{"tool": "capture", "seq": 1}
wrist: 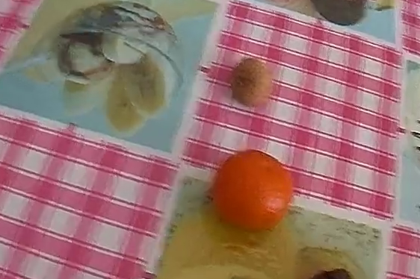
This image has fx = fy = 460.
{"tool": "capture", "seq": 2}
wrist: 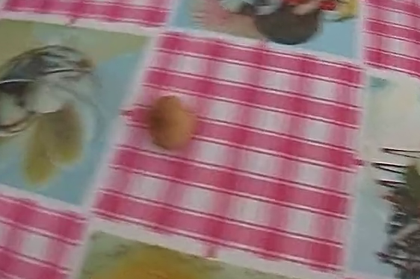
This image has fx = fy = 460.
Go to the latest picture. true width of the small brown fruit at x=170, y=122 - 26 mm
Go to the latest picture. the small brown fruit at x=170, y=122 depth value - 225 mm
